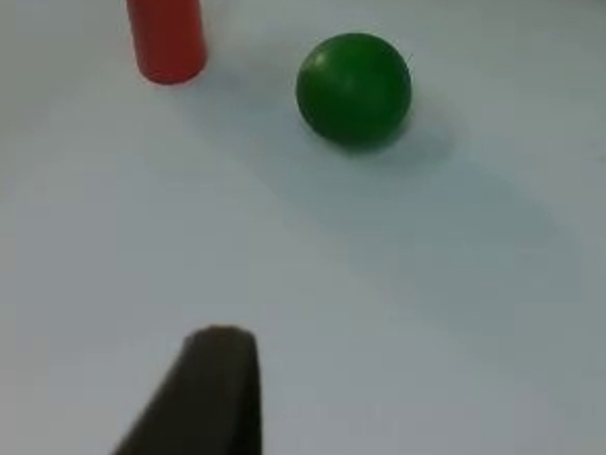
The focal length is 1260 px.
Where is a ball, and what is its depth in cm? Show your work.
Position in the image: (353, 84)
Endpoints: (353, 34), (353, 148)
Span in pixels = 148 - 34 = 114 px
Actual span ≈ 4.4 cm
Depth = focal length · actual span / span in pixels = 1260 · 4.4 / 114 = 48.6 cm
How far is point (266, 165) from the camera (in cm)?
48.9
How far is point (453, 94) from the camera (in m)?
0.513
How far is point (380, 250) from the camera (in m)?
0.464
